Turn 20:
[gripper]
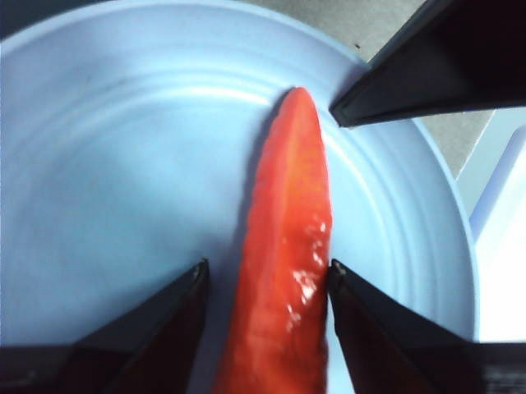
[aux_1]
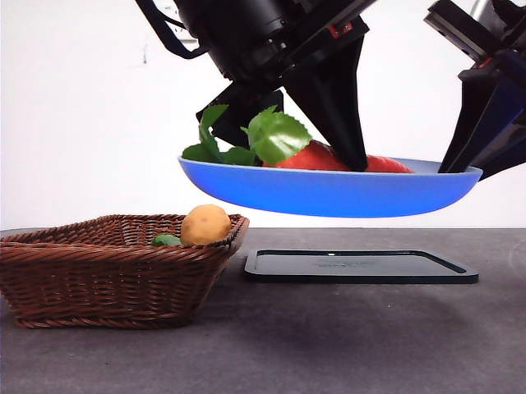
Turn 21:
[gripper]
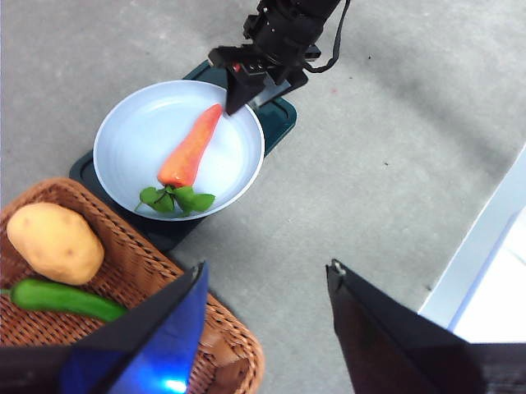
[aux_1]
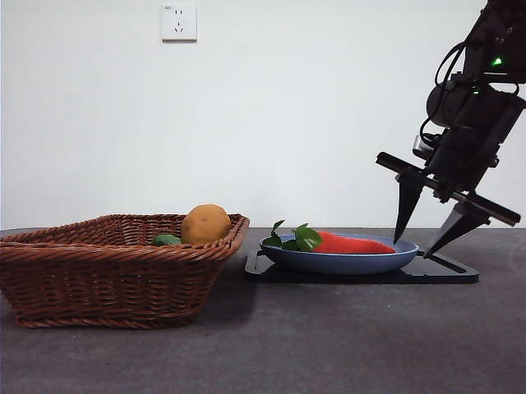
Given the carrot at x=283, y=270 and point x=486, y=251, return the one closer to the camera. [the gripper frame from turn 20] Weighing the carrot at x=283, y=270 against point x=486, y=251 for camera distance, the nearer is the carrot at x=283, y=270.
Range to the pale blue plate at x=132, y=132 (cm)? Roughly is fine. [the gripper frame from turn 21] From the lens, the pale blue plate at x=132, y=132 is about 48 centimeters away.
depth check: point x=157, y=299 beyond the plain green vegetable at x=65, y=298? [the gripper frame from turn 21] Nope
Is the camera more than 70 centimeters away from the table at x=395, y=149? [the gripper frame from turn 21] Nope
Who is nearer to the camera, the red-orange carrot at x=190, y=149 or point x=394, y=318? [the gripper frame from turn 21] Of the red-orange carrot at x=190, y=149 and point x=394, y=318, the shallower in depth is point x=394, y=318.
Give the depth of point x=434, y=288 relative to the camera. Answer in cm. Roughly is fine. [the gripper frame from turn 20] The estimated depth of point x=434, y=288 from the camera is 16 centimeters.
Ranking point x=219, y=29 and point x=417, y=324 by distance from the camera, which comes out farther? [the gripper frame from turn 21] Measured from the camera, the farther of point x=219, y=29 and point x=417, y=324 is point x=219, y=29.
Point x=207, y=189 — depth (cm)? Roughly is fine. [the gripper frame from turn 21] The camera is separated from point x=207, y=189 by 46 centimeters.
